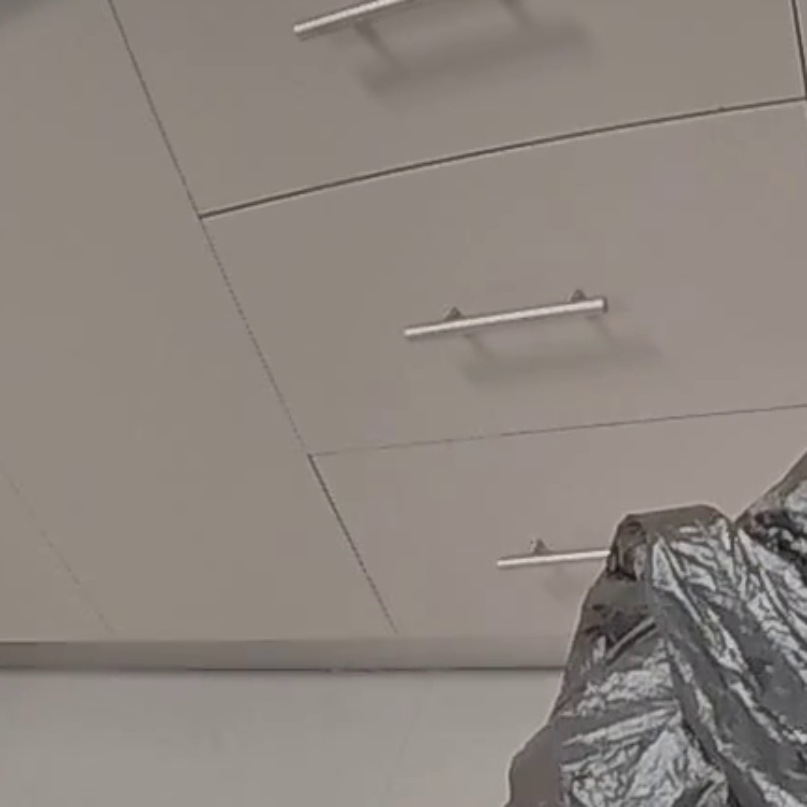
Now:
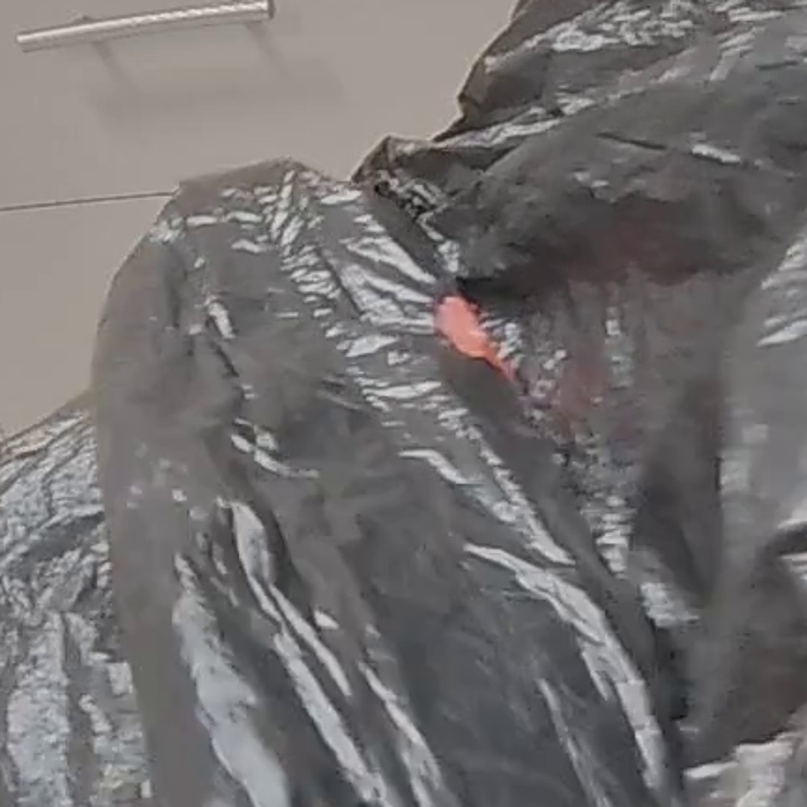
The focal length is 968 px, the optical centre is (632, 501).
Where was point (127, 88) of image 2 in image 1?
[489, 360]
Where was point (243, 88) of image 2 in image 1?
[582, 357]
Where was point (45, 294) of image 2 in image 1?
[423, 508]
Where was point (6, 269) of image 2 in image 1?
[391, 491]
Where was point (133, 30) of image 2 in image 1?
[493, 321]
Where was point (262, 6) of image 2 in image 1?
[595, 301]
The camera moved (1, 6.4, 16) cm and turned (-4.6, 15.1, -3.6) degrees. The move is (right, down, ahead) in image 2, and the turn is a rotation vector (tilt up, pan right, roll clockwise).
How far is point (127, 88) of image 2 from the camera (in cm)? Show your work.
In image 1: (489, 360)
Lens distortion: too large to triangulate
Depth by eye ~ 49.3 cm
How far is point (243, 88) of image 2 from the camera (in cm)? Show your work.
In image 1: (582, 357)
Lens distortion: too large to triangulate
Depth by eye ~ 49.7 cm
